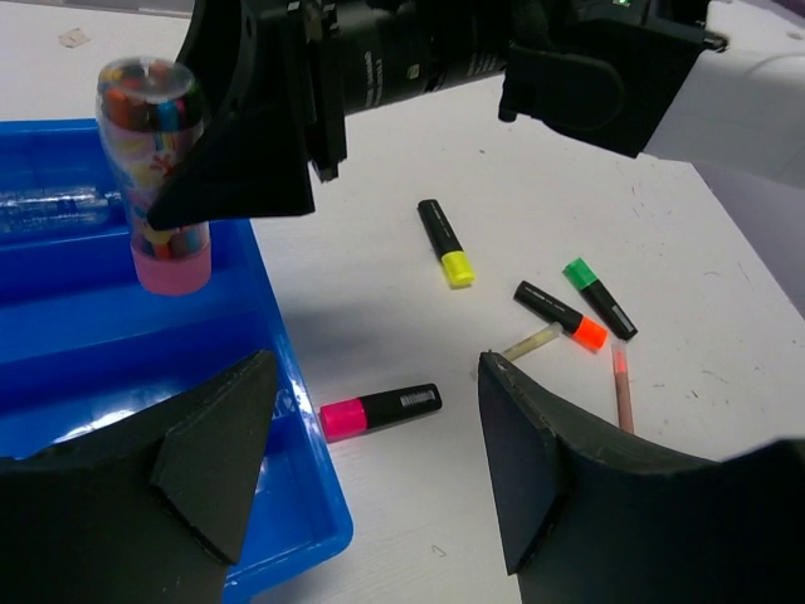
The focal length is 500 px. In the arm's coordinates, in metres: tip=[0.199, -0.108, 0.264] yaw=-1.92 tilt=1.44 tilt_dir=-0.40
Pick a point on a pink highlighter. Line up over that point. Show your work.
Pink highlighter: at (379, 409)
Where the gripper would land: (271, 503)
Offset right in the image ~ 0.075 m
Offset up in the image ~ 0.075 m
Image right, in the arm's axes = (cos(yaw), sin(yaw)) = (cos(-1.92), sin(-1.92)) = (-0.342, -0.940)
Image up, in the arm's axes = (-sin(yaw), cos(yaw)) = (0.940, -0.342)
Move = offset right * image right + offset up * image up = 0.075 * (-0.342, -0.940) + 0.075 * (0.940, -0.342) = (0.045, -0.096) m
New position = tip + move = (0.199, -0.108) + (0.045, -0.096) = (0.244, -0.204) m
Length of the move = sqrt(0.045**2 + (-0.096)**2) = 0.106 m
Lined up before the move (within 0.02 m)? 0.106 >= 0.02, so no
